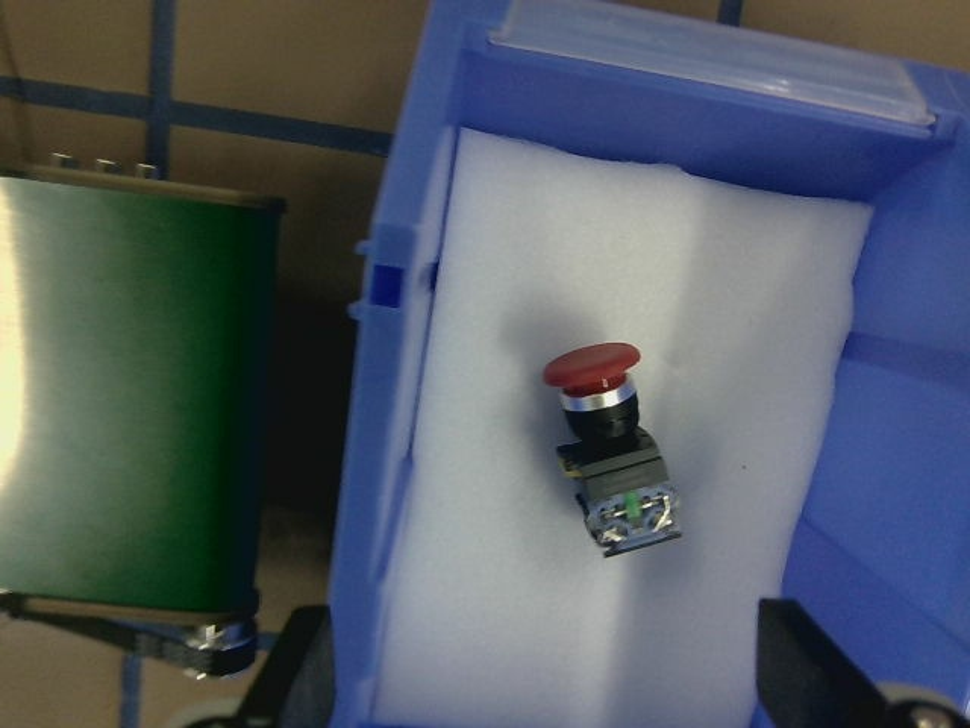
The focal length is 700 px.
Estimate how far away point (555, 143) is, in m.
0.276
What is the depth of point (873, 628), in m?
0.252
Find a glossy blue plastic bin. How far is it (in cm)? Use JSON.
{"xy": [743, 106], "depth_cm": 24.4}
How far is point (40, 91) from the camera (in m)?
0.296
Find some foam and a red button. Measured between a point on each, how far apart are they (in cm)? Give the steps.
Foam: pixel (517, 628), depth ≈ 30.9 cm
Red button: pixel (587, 370), depth ≈ 26.1 cm
Offset across the image ≈ 11.6 cm
Depth offset = 30.9 - 26.1 = 4.8 cm
Straight-line distance = √(offset across the image² + depth offset²) = √(11.6² + 4.8²) = 12.6 cm
